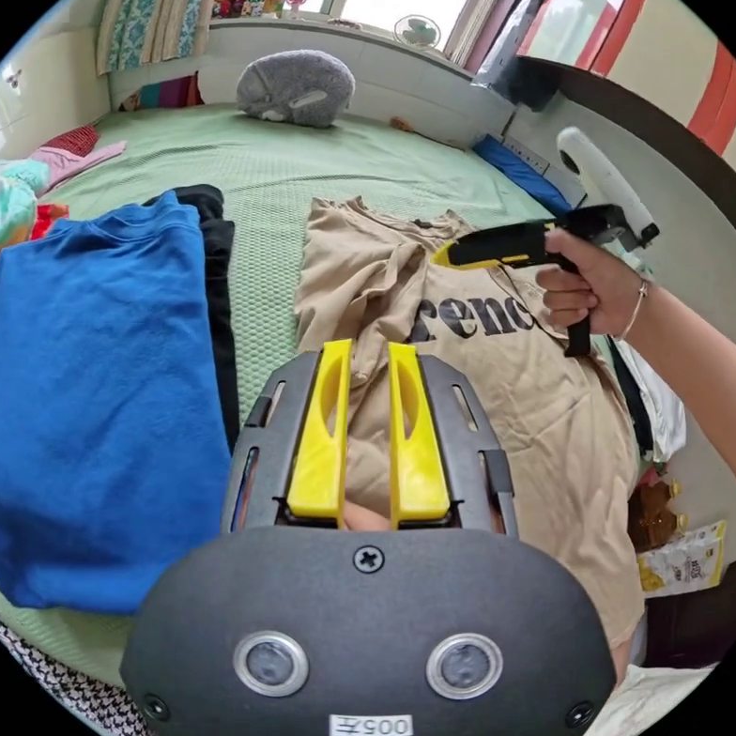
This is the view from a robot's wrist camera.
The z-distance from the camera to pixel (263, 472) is 7 centimeters.
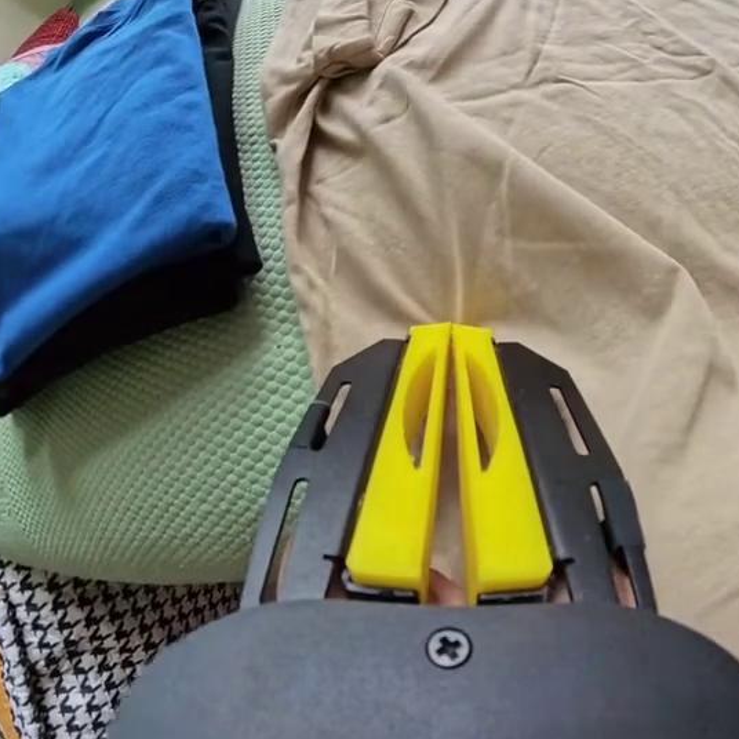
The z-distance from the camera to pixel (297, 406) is 21 centimeters.
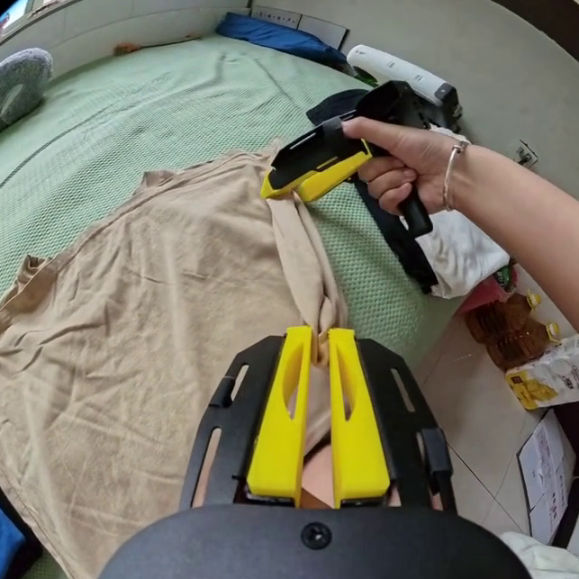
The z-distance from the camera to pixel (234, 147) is 35 centimeters.
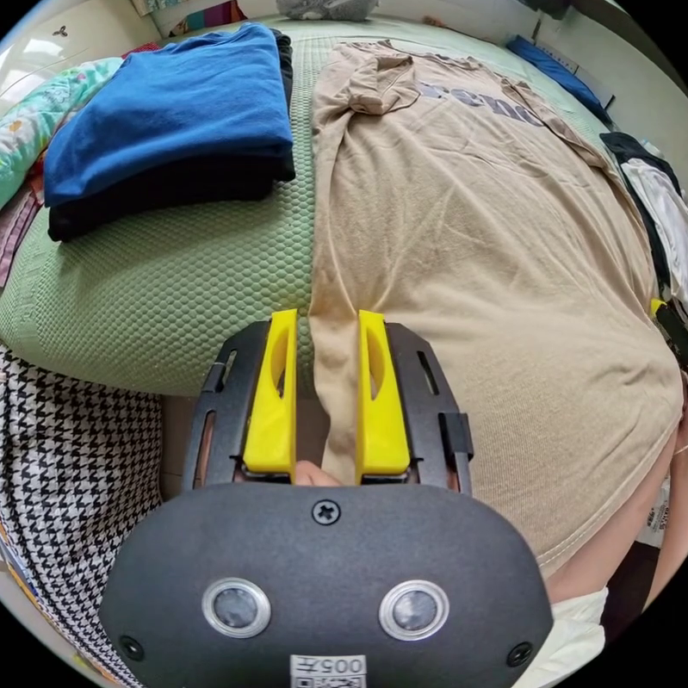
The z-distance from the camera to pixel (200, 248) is 18 centimeters.
